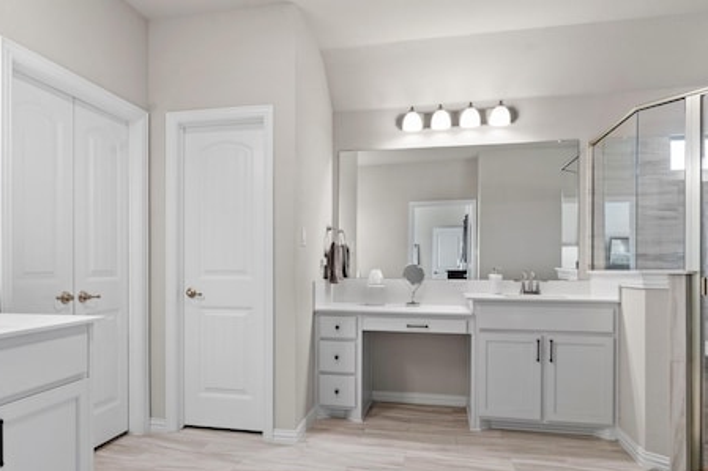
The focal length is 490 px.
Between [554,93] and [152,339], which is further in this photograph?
[554,93]

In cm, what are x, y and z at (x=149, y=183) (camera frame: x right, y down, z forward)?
(-135, -34, 316)

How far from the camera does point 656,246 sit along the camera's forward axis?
3.03 metres

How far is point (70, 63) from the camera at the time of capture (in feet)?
8.33

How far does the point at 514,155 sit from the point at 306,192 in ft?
5.39

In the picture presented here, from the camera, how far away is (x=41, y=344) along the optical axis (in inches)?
63.9

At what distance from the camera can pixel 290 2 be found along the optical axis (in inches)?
121

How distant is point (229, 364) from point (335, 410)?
0.86 metres

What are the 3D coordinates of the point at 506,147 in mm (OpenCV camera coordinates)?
(1149, -661, 3802)

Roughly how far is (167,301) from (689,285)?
119 inches

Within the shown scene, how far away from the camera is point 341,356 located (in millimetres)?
3389

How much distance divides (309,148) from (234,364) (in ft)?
5.01

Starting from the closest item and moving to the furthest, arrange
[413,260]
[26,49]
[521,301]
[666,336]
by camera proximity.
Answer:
[26,49]
[666,336]
[521,301]
[413,260]

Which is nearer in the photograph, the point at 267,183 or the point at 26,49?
the point at 26,49

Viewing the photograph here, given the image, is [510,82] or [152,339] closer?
[152,339]

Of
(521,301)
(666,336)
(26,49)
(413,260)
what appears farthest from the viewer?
(413,260)

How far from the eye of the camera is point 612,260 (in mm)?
3366

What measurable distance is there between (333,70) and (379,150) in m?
0.70

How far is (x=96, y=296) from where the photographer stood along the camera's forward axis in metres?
2.78

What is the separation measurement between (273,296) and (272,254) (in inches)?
10.5

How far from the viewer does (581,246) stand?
3677 mm

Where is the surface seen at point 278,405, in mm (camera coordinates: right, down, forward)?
(-477, 1067, 2987)

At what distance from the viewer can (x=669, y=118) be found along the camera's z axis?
2947 millimetres
